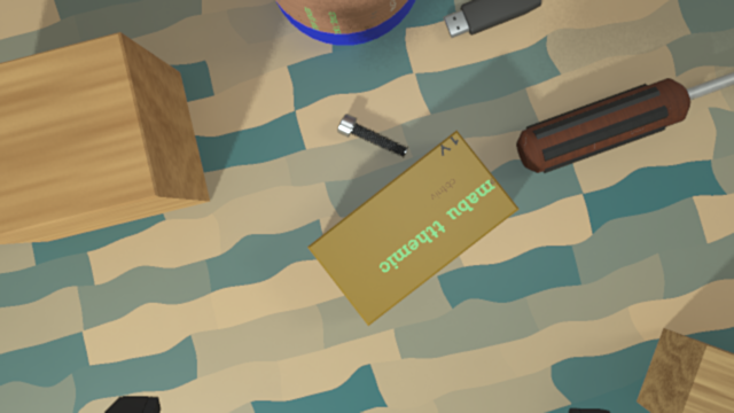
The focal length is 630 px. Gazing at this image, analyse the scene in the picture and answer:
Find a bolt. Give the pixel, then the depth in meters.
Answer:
(369, 135), 0.221 meters

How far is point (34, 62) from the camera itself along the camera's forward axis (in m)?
0.181

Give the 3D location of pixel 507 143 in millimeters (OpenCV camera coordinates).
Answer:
(50, -22, 225)

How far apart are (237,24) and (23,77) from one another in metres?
0.077

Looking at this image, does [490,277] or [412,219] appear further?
[490,277]

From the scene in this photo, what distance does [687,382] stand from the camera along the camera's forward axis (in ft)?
0.634

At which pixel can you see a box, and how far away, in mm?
(413,227), 201 mm

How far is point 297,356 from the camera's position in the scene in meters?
0.227

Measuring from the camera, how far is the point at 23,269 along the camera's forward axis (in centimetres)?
23.2

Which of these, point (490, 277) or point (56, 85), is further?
point (490, 277)

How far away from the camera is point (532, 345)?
0.732 ft

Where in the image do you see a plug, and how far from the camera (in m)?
(486, 15), 0.220 m

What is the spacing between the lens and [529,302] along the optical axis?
0.223 metres

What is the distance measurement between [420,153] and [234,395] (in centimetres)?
11.1

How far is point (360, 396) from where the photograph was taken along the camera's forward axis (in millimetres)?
226

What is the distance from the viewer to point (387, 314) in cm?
22.6

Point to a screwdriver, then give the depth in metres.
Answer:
[609,123], 0.207 metres

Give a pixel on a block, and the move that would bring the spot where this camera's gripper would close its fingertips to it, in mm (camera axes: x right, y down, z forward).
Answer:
[93, 140], offset (-78, -66, 32)

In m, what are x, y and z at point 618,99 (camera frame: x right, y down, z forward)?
(0.085, -0.036, 0.211)

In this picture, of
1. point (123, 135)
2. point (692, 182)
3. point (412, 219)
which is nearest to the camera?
point (123, 135)

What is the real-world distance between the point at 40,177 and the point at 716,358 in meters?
0.207

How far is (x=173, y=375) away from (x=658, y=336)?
0.573ft
